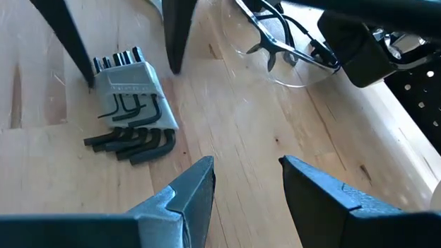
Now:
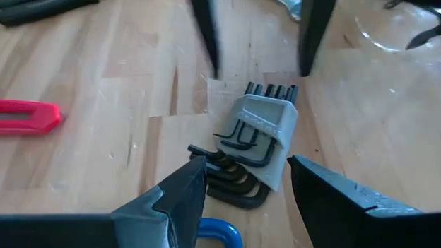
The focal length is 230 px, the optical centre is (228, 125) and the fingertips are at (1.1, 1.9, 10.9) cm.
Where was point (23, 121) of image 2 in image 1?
out of view
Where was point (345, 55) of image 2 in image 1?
[210, 65]
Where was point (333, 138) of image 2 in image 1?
[198, 143]
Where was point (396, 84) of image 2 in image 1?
[247, 95]
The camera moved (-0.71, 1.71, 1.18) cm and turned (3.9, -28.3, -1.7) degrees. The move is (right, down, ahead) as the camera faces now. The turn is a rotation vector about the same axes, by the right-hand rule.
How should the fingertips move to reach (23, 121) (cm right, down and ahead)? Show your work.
Match in image 1: out of view, so can't triangulate
Estimated depth ≈ 15.7 cm
Right of the camera ≈ -14.2 cm
Down from the camera ≈ -0.3 cm
From the fingertips = (right, down, depth) - fingertips = (-14.2, -0.3, 15.7) - (1.1, 1.9, 10.9) = (-15.3, -2.2, 4.8) cm
Would the fingertips close on that exact spot? no
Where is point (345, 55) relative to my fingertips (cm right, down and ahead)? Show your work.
Match in image 1: (210, 65)
Lens distortion: small
Without the rotation = (210, 65) rotated by (-3.9, 28.3, 1.7) degrees = (331, 78)
Shift in y = 78 - 55 = 23 px
Pixels from centre = 78 - 125 = -47 px
Depth = (focal length · move down - pixels from centre · move ahead) / shift = (230 · 1.71 - (-47) · 1.18) / 23 = (393.3 - (-55.46)) / 23 = 448.76 / 23 = 19.5 cm
Right of the camera = (x - centre x) · depth / focal length = (345 - 228) · 19.5 / 230 = 9.9 cm
Down from the camera = (y - centre y) · depth / focal length = (55 - 125) · 19.5 / 230 = -5.9 cm
From the fingertips = (right, down, depth) - fingertips = (9.9, -5.9, 19.5) - (1.1, 1.9, 10.9) = (8.8, -7.8, 8.6) cm
Would the fingertips close on that exact spot? no
